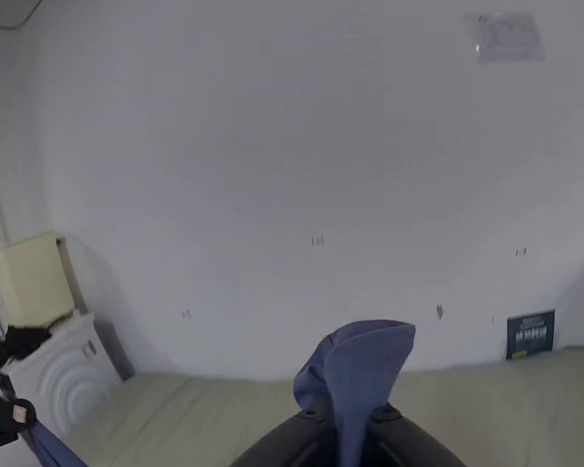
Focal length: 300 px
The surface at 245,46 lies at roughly 862 mm from the camera.
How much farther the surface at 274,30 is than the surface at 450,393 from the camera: 141 mm.
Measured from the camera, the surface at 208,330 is 1157 mm away.
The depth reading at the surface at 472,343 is 793 mm.
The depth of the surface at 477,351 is 790 mm.
